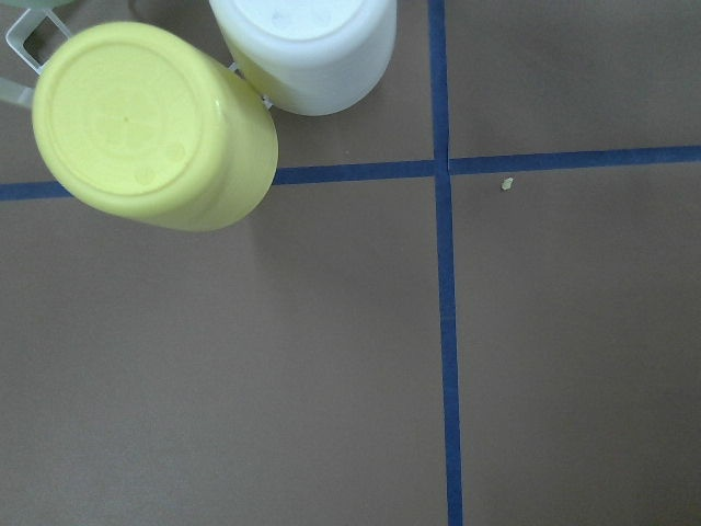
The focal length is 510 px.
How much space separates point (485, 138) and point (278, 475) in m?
0.248

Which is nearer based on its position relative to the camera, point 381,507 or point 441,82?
point 441,82

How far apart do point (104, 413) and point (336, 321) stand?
0.516 ft

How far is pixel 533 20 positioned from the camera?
0.985 ft

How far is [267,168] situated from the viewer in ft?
0.710

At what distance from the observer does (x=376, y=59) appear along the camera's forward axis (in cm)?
19.1

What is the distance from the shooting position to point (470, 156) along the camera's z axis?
308mm

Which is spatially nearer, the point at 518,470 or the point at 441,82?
the point at 441,82

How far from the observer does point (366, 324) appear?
31.8cm

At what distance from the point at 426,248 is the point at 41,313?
0.240 meters

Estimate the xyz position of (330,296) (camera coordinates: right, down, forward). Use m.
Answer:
(-0.013, 0.019, 0.316)

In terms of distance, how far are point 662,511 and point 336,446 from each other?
22.2 cm

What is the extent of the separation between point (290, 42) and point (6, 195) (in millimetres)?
241

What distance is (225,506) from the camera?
1.080 ft

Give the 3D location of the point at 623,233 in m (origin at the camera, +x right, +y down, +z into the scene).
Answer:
(0.169, -0.020, 0.316)

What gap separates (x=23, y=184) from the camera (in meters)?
0.301

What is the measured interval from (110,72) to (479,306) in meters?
0.242

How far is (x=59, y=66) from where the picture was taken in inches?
5.78

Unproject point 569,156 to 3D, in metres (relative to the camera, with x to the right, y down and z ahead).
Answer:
(0.133, -0.067, 0.310)

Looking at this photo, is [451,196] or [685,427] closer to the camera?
[451,196]

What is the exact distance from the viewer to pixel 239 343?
0.317 m
